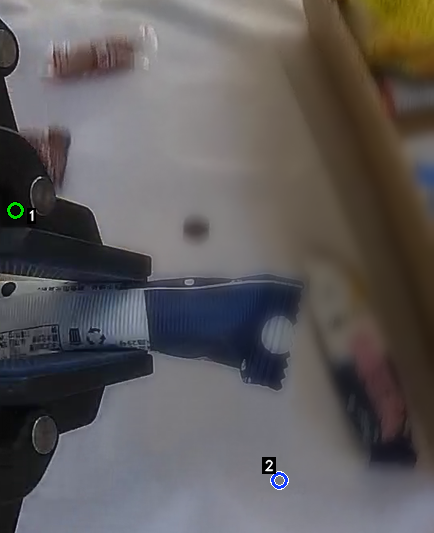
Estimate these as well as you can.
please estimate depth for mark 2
149 mm.

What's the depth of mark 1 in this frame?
75 mm.

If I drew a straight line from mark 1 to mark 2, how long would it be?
121 mm.

